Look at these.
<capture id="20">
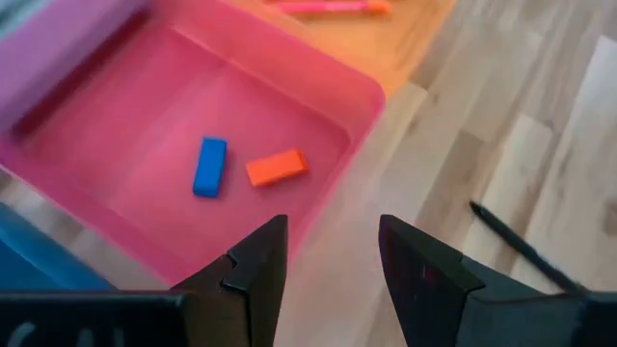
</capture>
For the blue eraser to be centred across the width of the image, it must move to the right.
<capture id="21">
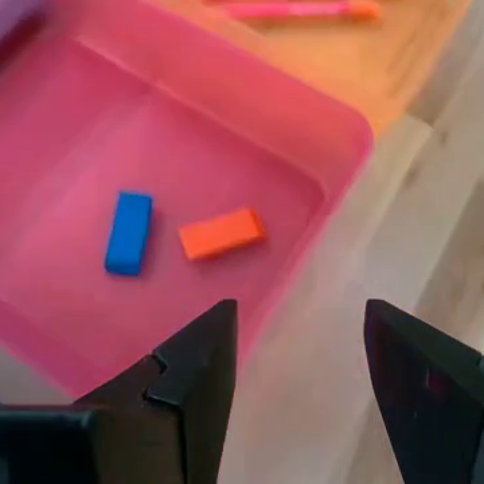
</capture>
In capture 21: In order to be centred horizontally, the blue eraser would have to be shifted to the right.
